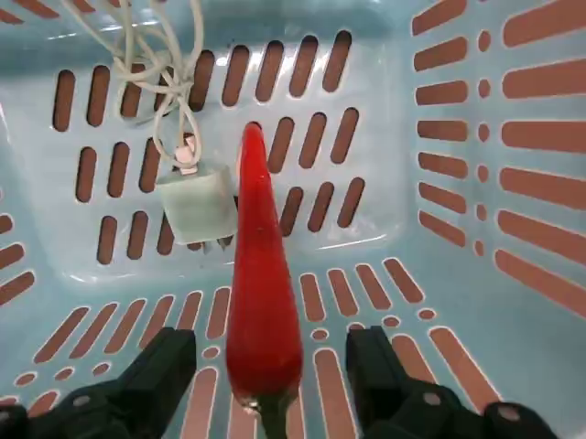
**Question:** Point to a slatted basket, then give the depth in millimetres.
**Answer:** 375,261, 247 mm

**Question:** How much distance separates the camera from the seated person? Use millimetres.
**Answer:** I don't see the seated person anywhere in the frame.

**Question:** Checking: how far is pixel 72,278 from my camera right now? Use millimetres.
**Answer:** The camera is 250 mm from pixel 72,278.

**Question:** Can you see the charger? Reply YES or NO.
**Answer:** YES

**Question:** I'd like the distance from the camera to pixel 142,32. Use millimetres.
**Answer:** Approximately 208 mm.

